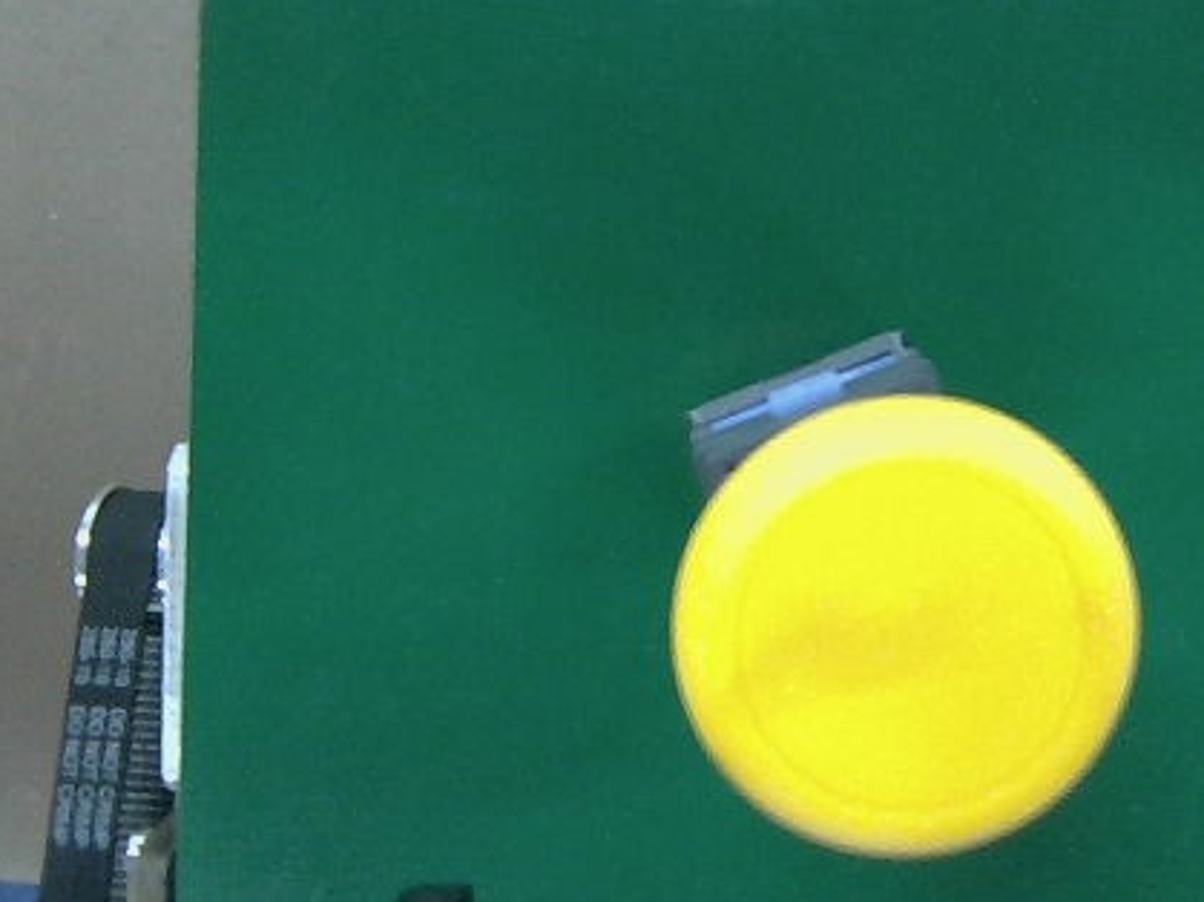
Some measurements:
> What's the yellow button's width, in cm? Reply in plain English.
The physical width of the yellow button comes out to 5.0 cm.
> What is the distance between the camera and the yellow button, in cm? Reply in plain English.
The yellow button lies at roughly 13.9 cm from the camera.
